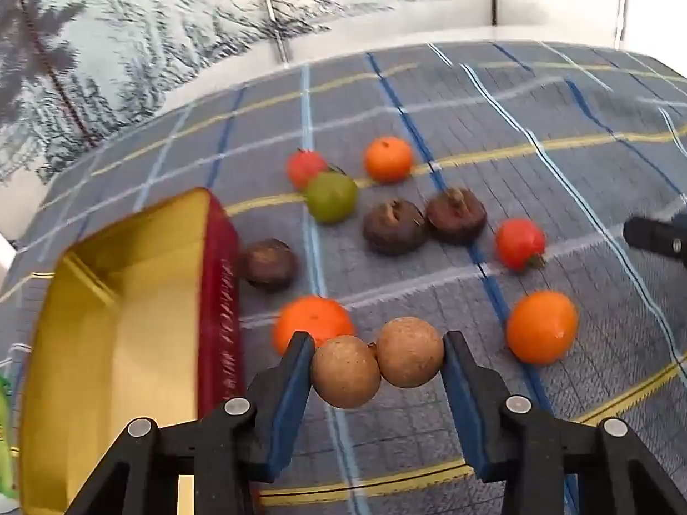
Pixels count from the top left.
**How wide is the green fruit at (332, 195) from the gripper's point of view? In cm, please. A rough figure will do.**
It measures about 4 cm.

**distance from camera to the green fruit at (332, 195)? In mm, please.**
I'd estimate 228 mm.

